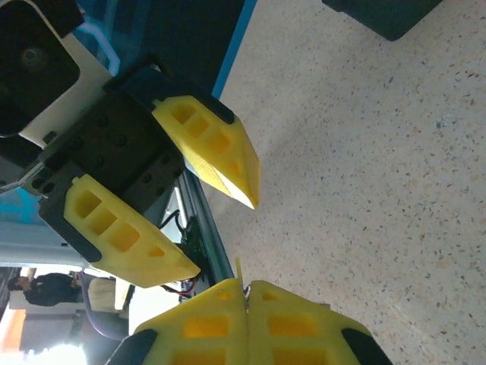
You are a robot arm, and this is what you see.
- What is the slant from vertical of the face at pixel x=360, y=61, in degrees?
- 90 deg
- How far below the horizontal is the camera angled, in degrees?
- 27 deg
